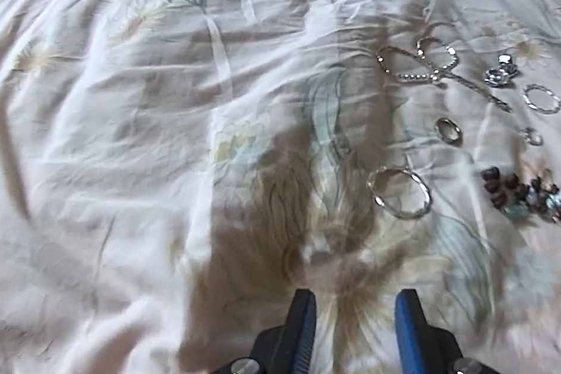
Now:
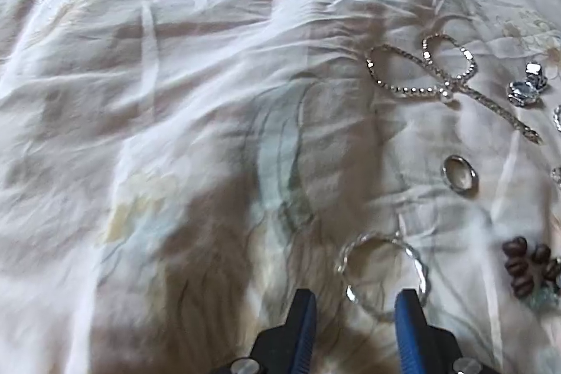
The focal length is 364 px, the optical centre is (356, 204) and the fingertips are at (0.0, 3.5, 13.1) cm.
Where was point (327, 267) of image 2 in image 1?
[362, 182]
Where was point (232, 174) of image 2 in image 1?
[298, 123]
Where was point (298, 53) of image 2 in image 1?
[331, 51]
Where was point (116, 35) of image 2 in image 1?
[191, 40]
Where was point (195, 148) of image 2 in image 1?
[272, 108]
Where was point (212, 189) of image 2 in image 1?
[286, 131]
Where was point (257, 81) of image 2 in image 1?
[307, 69]
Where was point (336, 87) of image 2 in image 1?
[359, 73]
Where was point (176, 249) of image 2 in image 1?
[267, 163]
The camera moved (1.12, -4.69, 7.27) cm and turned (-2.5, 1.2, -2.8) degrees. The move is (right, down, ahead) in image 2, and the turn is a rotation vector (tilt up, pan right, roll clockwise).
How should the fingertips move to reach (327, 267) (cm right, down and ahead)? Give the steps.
Same point in image 1: (362, 182)
Lens distortion: small
Corrected for the turn = (362, 182) rotated by (2.5, -1.2, 2.8) degrees = (356, 166)
Shift in y = 166 - 267 = -101 px
Pixels from centre = 166 - 204 = -38 px
Depth = (focal length · move down - pixels from centre · move ahead) / shift = (364 · (-4.69) - (-38) · 7.27) / (-101) = (-1707.16 - (-276.26)) / (-101) = -1430.9 / (-101) = 14.2 cm
Right of the camera = (x - centre x) · depth / focal length = (327 - 356) · 14.2 / 364 = -1.1 cm
Down from the camera = (y - centre y) · depth / focal length = (267 - 204) · 14.2 / 364 = 2.5 cm
From the fingertips = (right, down, depth) - fingertips = (-1.1, 2.5, 14.2) - (0.0, 3.5, 13.1) = (-1.1, -1.0, 1.1) cm
Would the fingertips close on that exact spot? maybe
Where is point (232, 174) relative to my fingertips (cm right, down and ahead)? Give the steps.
Same point in image 1: (298, 123)
Lens distortion: small
Corrected for the turn = (298, 123) rotated by (2.5, -1.2, 2.8) degrees = (294, 103)
Shift in y = 103 - 174 = -71 px
Pixels from centre = 103 - 204 = -101 px
Depth = (focal length · move down - pixels from centre · move ahead) / shift = (364 · (-4.69) - (-101) · 7.27) / (-71) = (-1707.16 - (-734.27)) / (-71) = -972.89 / (-71) = 13.7 cm
Right of the camera ≈ -4.8 cm
Down from the camera ≈ -1.2 cm
From the fingertips = (right, down, depth) - fingertips = (-4.8, -1.2, 13.7) - (0.0, 3.5, 13.1) = (-4.8, -4.7, 0.6) cm
Would the fingertips close on that exact spot? no
